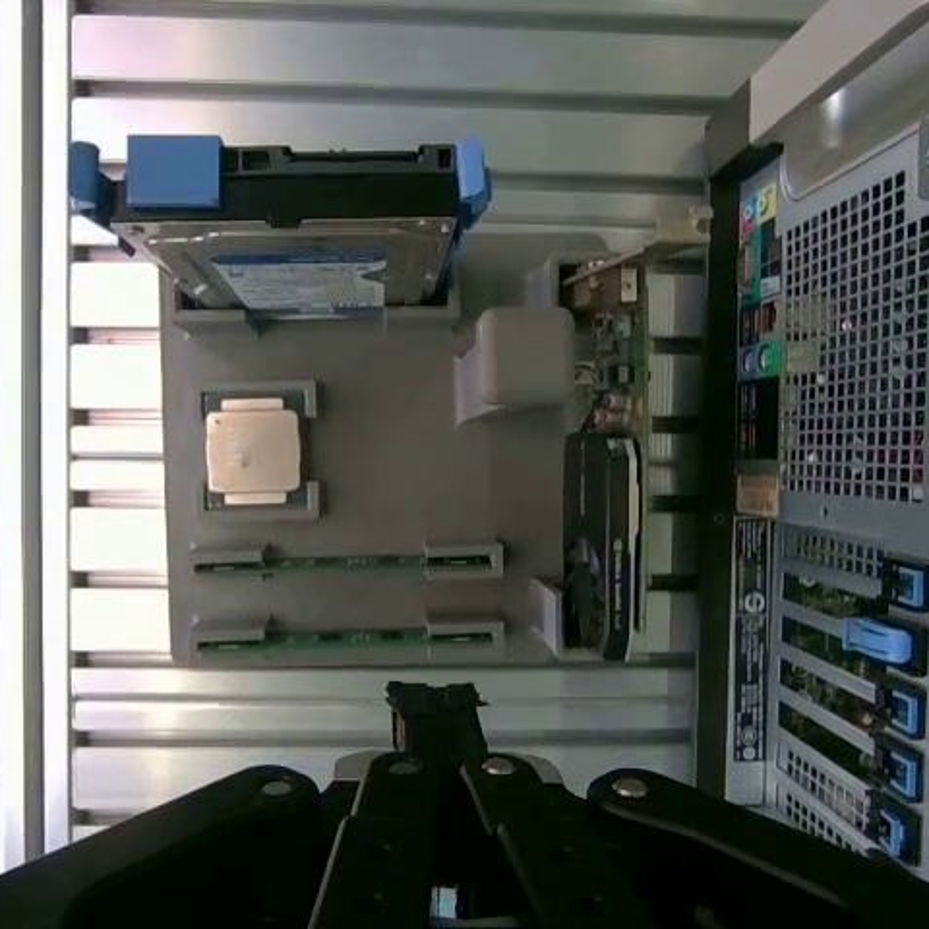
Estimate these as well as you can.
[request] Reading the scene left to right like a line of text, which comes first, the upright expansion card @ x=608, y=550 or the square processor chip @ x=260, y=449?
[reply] the square processor chip
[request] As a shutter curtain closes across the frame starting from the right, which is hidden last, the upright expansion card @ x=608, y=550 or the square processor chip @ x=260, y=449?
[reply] the square processor chip
